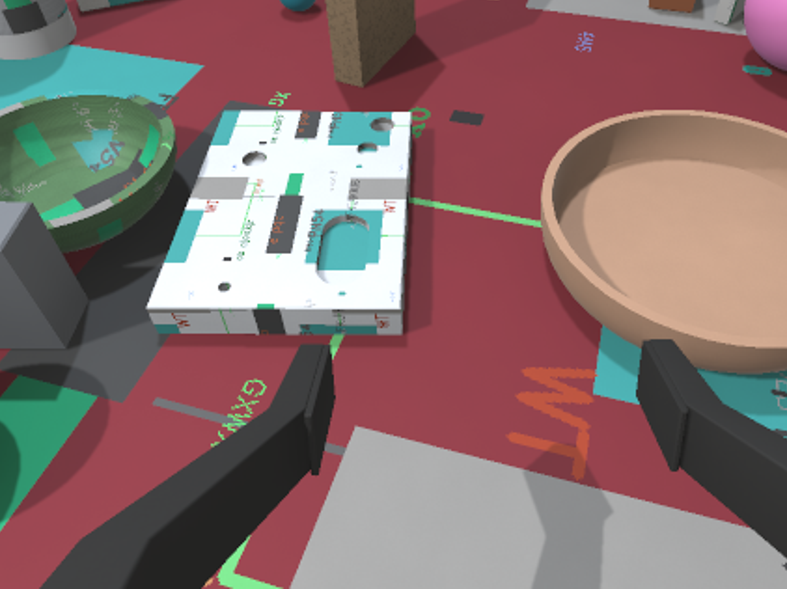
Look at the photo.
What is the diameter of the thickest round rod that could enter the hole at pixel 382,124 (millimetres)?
11
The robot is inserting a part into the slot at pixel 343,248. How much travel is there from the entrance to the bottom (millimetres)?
4
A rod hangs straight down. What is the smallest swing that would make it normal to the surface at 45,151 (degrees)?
48
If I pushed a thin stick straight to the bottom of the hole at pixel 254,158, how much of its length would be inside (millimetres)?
4
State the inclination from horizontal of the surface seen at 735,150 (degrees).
75
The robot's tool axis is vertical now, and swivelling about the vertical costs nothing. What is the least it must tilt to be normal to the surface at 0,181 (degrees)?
47
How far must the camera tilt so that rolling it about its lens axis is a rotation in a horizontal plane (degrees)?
41
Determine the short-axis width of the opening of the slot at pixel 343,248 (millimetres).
19
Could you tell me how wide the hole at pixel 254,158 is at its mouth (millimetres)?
11
